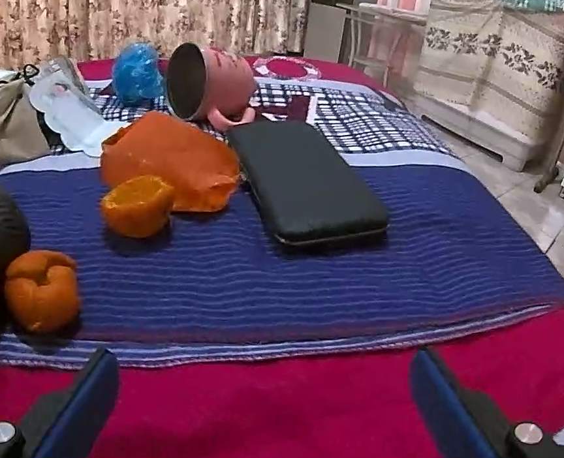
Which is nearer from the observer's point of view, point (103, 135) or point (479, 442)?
point (479, 442)

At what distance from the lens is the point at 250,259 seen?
230mm

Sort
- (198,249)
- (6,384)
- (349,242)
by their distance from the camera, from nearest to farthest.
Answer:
(6,384), (198,249), (349,242)

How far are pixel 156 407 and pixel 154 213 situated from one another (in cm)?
11.2

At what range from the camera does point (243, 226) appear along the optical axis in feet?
0.829

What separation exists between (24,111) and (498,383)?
1.326 feet

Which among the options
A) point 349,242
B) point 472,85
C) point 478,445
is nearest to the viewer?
point 478,445

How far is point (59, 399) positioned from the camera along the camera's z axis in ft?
0.255

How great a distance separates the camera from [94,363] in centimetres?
9.5

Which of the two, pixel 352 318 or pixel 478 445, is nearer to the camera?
pixel 478 445

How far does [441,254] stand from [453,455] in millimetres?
193

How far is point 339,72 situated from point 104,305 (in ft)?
1.473

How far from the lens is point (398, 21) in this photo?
2199 millimetres

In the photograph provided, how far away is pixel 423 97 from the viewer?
2.038m

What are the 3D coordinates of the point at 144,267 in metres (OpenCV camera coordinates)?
(-0.075, 0.021, 0.212)

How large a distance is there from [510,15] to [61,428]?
2084 millimetres

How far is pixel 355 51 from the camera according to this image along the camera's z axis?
254.5 cm

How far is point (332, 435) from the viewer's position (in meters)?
0.148

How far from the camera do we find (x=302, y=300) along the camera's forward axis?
207 millimetres

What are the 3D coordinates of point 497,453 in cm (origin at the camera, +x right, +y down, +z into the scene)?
(4.4, 4.5, 6.3)

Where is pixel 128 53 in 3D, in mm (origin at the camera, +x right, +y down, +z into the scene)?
(-154, -179, 361)

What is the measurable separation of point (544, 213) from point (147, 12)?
7.983ft

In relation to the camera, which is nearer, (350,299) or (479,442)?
(479,442)
